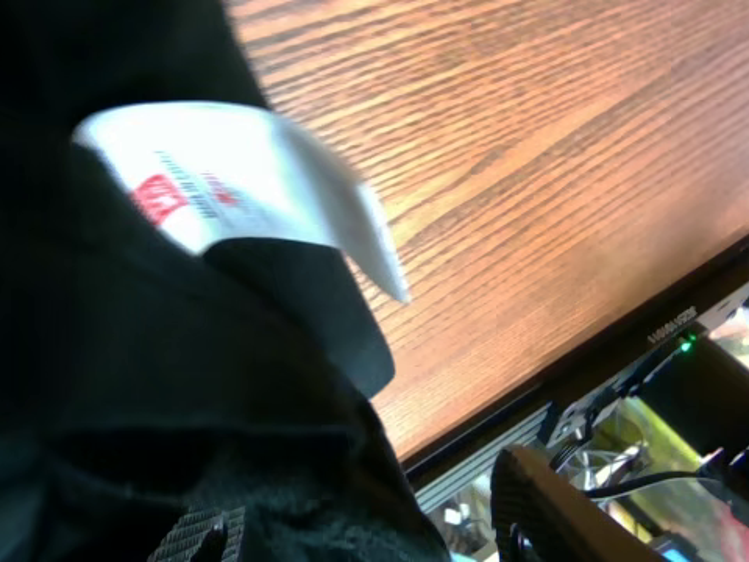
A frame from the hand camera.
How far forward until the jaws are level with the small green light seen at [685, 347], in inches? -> around 8.1 inches
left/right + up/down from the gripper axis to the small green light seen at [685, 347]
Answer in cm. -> right 20.4 centimeters, then down 11.0 centimeters
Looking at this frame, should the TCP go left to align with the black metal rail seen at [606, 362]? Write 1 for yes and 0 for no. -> 0
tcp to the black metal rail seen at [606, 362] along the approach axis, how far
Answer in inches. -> around 7.8 inches
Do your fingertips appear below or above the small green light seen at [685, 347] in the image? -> below
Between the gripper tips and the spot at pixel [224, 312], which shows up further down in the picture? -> the gripper tips
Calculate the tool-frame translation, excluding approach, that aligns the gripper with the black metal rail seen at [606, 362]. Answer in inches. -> right 5.9 inches, then down 4.6 inches
